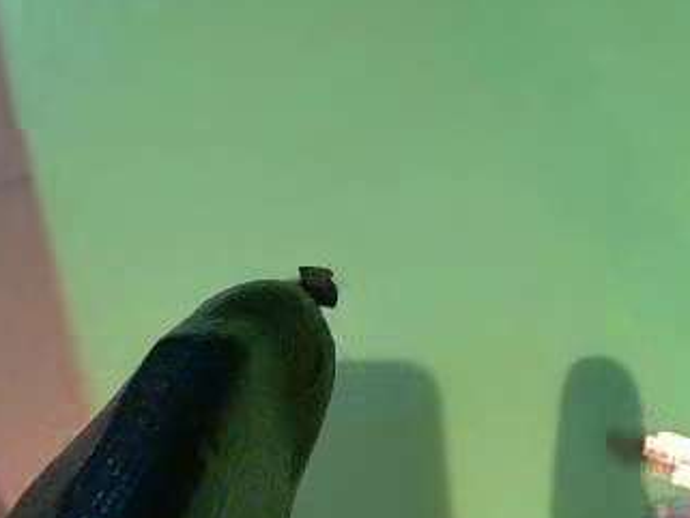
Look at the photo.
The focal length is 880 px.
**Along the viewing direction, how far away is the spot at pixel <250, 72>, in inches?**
Approximately 9.0 inches

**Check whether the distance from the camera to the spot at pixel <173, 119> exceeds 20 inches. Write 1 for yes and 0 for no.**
0

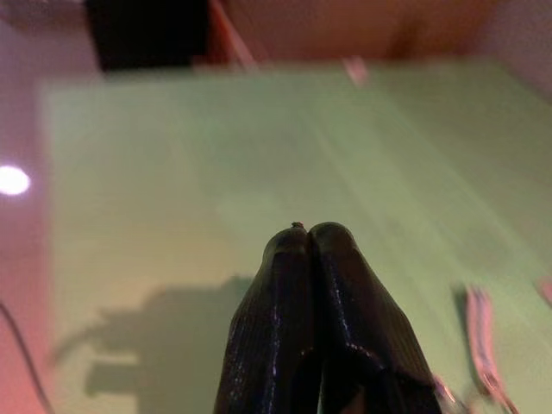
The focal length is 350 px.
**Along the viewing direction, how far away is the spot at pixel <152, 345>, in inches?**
Approximately 8.0 inches

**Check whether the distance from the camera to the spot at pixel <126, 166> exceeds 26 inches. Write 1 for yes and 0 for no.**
0

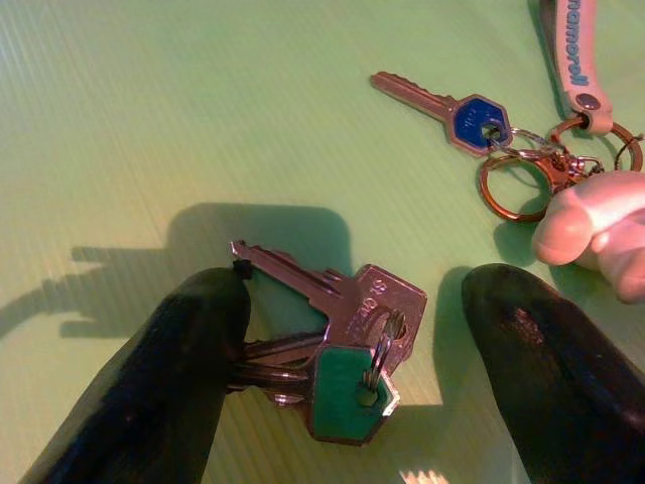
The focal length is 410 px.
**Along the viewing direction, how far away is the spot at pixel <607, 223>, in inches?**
Approximately 4.1 inches

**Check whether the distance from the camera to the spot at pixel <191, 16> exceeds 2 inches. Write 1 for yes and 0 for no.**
1

